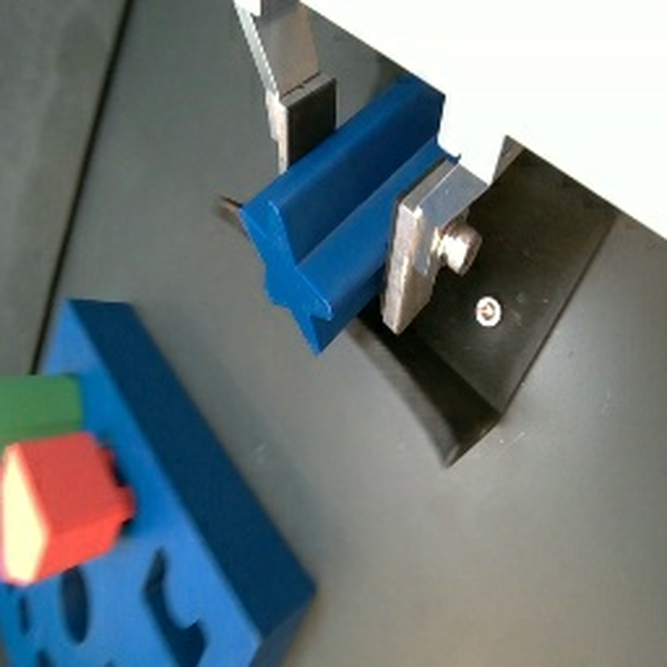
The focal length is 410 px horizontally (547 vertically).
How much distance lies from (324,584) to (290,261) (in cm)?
15.6

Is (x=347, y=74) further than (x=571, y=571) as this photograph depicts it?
Yes

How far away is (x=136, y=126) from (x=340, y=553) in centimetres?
29.4

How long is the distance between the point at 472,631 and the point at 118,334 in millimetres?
265

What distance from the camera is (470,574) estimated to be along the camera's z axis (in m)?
0.19

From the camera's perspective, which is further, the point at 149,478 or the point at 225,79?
the point at 225,79

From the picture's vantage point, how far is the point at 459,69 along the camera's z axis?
74 millimetres

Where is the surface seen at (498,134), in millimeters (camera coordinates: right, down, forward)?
(40, -35, 94)

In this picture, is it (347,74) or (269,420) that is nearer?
(347,74)

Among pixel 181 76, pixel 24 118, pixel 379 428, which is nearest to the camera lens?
pixel 379 428

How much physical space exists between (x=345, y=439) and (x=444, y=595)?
0.07 m

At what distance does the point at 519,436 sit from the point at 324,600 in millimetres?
127

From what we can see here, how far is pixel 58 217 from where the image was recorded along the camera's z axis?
14.79 inches

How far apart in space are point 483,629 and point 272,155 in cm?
22.3

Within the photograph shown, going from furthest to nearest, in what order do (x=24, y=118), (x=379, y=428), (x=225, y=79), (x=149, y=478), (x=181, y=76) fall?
(x=24, y=118), (x=181, y=76), (x=225, y=79), (x=149, y=478), (x=379, y=428)

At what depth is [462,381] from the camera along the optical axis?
0.18 meters

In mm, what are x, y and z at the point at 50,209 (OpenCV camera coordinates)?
(-253, -88, 372)

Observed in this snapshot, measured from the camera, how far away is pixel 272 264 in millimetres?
147

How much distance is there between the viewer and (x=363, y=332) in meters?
0.15

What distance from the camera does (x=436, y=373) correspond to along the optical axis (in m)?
0.16

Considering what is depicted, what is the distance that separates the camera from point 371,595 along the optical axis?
0.697ft

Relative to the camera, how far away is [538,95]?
0.210 ft

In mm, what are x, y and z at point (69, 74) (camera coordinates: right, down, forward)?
(-216, -166, 341)
